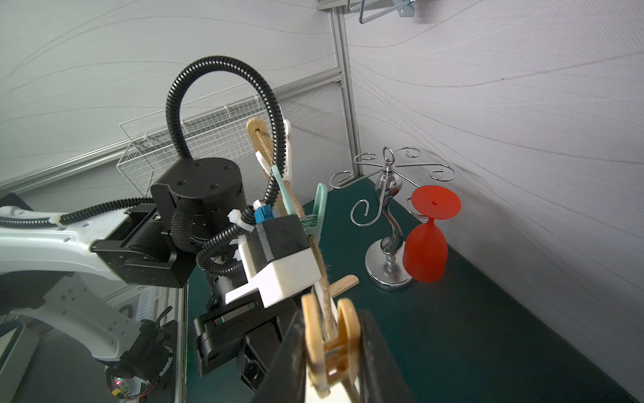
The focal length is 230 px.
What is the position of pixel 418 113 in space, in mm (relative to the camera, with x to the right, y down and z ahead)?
(216, -188, 552)

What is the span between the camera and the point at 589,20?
0.264 m

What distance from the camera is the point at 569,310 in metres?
0.431

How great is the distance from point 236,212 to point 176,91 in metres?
0.095

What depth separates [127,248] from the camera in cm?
22.3

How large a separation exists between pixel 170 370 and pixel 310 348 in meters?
0.679

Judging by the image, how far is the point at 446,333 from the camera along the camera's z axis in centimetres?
50.2

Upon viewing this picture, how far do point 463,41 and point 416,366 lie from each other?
0.588 m

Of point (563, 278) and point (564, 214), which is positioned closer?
point (564, 214)

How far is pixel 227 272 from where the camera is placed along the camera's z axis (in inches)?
8.08

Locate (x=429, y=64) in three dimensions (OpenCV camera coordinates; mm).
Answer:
(206, -254, 470)

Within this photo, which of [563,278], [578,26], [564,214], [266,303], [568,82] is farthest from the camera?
[563,278]

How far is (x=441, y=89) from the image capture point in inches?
18.50

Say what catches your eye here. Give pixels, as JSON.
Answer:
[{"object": "twine", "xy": [321, 276]}]

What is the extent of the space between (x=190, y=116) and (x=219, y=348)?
0.608 m

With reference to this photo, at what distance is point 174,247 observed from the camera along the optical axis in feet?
0.746

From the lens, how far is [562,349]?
44.9 centimetres

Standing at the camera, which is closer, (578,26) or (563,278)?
(578,26)
